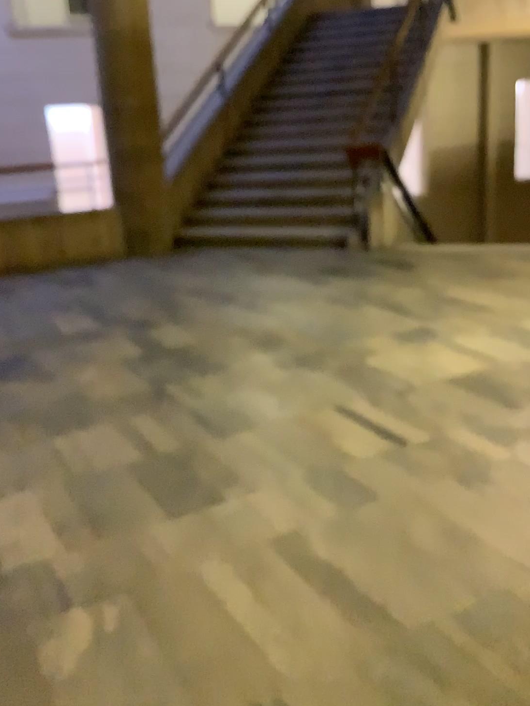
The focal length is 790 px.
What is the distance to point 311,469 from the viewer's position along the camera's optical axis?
2995mm

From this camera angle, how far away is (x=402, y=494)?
2.77m

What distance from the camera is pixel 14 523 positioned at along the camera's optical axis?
273 centimetres

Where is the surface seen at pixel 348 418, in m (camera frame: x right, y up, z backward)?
(0.36, -0.28, -3.44)

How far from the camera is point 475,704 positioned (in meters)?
1.82

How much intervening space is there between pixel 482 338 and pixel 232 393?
60.3 inches

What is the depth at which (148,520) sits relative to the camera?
271cm

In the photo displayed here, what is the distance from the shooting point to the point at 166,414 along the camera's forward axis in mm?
3592

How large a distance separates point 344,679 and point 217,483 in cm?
111

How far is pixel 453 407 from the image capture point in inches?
137

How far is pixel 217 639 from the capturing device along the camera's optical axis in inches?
82.3

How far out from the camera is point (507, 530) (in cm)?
250

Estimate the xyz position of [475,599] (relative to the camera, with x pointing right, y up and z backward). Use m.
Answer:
(0.58, -0.68, -2.18)

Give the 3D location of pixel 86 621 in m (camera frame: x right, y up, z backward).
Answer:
(-0.48, -0.73, -2.19)
